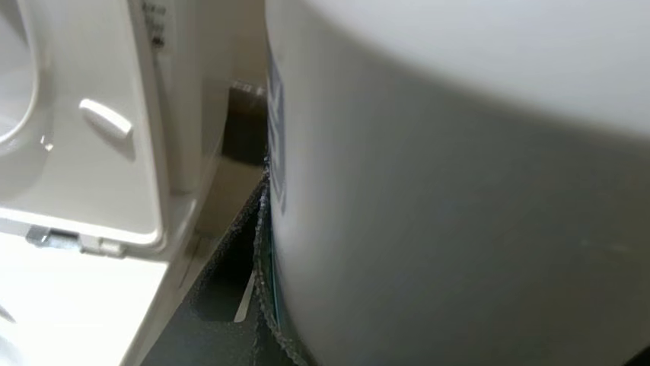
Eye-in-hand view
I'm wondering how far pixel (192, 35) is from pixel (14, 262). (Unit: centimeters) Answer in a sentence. The segment joining pixel (14, 262) and pixel (192, 35) has a length of 32.1 cm.
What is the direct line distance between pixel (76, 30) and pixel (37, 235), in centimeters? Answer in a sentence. Between pixel (76, 30) and pixel (37, 235), the distance is 26.0 cm.
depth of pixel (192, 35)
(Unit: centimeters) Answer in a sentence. Pixel (192, 35) appears at a camera distance of 41.2 cm.
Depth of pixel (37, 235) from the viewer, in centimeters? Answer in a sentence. The camera sees pixel (37, 235) at a depth of 53.2 cm.
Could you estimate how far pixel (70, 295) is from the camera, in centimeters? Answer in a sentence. The camera is separated from pixel (70, 295) by 51.4 cm.
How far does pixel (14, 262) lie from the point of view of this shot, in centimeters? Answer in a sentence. Pixel (14, 262) is at a depth of 52.5 cm.
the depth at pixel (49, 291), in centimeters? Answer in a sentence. From where the picture was taken, pixel (49, 291) is about 51.3 cm away.
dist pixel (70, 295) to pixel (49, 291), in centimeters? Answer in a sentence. The segment joining pixel (70, 295) and pixel (49, 291) has a length of 2.1 cm.
